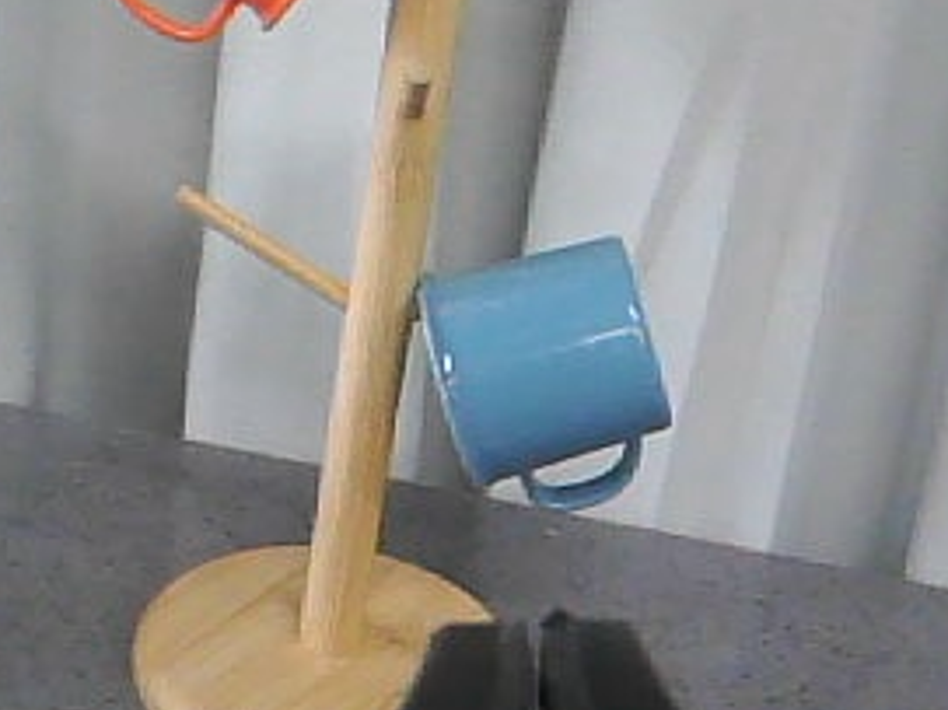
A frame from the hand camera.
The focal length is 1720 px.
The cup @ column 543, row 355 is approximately 6.7 cm in width.
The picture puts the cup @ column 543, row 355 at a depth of 53.4 cm.
